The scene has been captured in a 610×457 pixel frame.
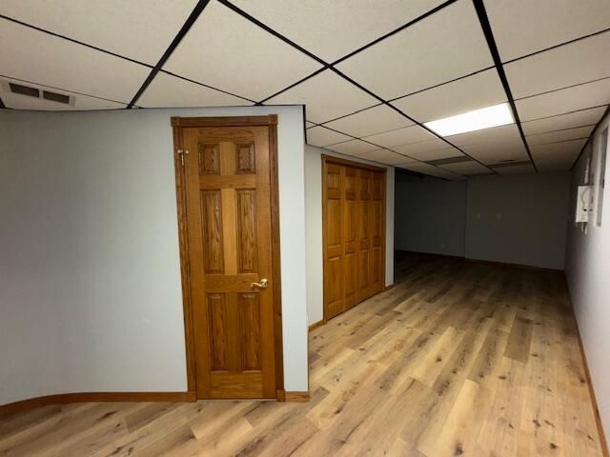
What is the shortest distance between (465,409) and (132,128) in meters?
3.35

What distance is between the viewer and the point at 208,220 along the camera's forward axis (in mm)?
2000

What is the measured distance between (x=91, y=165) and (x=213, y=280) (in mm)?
1280

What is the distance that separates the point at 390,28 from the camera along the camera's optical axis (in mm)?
1068

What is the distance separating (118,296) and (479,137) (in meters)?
3.76

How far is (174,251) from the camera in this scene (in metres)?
2.03

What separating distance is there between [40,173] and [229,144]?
4.73 ft

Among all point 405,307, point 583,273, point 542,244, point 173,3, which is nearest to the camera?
point 173,3

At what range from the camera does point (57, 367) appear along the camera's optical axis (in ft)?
6.82

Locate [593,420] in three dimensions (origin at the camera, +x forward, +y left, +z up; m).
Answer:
(1.86, -2.08, -1.39)

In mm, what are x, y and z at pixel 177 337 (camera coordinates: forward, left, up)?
(2080, 1026, -880)

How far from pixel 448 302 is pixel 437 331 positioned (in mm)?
1226

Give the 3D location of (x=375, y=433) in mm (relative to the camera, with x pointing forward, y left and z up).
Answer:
(1793, -487, -1428)

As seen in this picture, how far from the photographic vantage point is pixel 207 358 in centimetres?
209

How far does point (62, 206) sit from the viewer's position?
198cm

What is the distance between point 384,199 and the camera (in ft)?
14.9

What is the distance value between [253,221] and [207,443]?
61.0 inches

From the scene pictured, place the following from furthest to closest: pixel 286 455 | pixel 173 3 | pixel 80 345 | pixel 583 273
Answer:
1. pixel 583 273
2. pixel 80 345
3. pixel 286 455
4. pixel 173 3

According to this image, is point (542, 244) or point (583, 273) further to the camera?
point (542, 244)

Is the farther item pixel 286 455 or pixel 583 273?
pixel 583 273

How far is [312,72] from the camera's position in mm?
1427

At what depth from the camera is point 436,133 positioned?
2.63 meters

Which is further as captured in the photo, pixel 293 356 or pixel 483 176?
pixel 483 176
